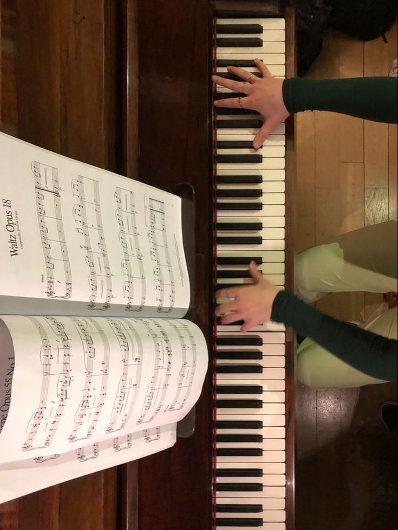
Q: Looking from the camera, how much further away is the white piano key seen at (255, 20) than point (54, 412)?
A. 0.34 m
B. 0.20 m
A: A. 0.34 m
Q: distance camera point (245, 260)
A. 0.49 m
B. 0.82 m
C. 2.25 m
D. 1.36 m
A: D. 1.36 m
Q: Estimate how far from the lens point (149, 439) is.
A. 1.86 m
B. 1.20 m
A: B. 1.20 m
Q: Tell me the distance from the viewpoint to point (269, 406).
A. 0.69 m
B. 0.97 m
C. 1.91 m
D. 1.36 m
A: D. 1.36 m
